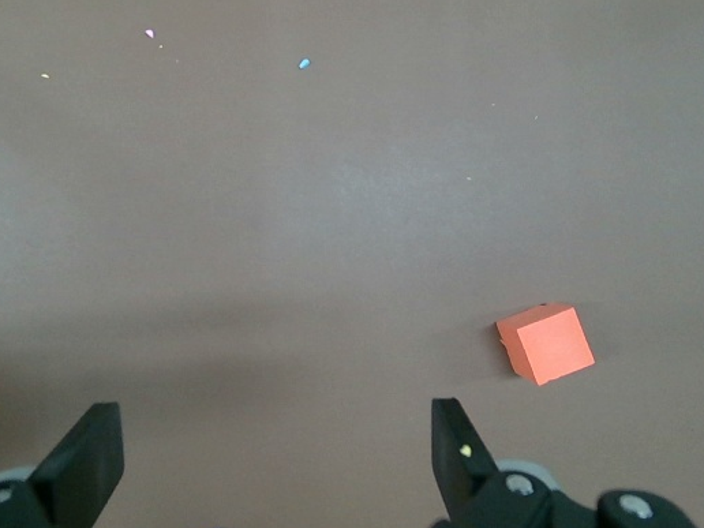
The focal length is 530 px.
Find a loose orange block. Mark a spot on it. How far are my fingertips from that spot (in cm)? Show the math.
Where the fingertips would meet: at (278, 407), depth ≈ 16.4 cm
Loose orange block: at (545, 345), depth ≈ 51.3 cm
Forward = object depth − fingertip depth = 51.3 − 16.4 = 34.9 cm
Right of the fingertips ≈ 23.7 cm
Down from the fingertips ≈ 6.8 cm
Straight-line distance = √(forward² + right² + down²) = √(34.9² + 23.7² + 6.8²) = 42.7 cm
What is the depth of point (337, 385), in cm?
57.0
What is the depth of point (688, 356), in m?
0.572
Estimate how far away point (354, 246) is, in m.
0.578
